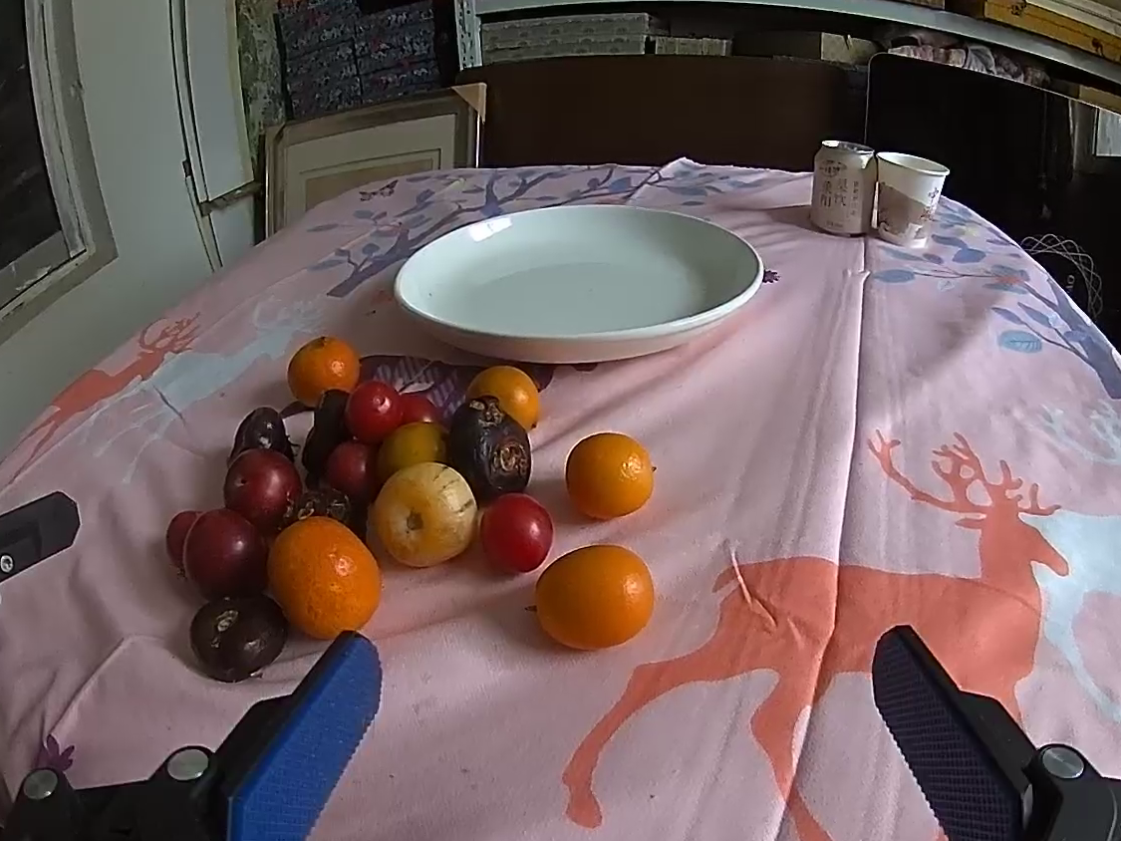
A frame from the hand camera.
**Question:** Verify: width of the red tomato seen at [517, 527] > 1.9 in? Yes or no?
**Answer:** no

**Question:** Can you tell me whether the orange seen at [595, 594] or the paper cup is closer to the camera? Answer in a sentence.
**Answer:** Between the paper cup and the orange seen at [595, 594], the nearer to the camera turns out to be the orange.

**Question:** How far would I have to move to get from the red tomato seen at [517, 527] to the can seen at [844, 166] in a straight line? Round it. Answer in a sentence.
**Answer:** A string stretched from the red tomato seen at [517, 527] to the can seen at [844, 166] would measure 19 in.

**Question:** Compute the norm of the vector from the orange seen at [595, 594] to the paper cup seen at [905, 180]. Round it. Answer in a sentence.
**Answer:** The actual distance between the orange seen at [595, 594] and the paper cup seen at [905, 180] is close to 20 in.

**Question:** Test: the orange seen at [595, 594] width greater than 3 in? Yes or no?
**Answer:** no

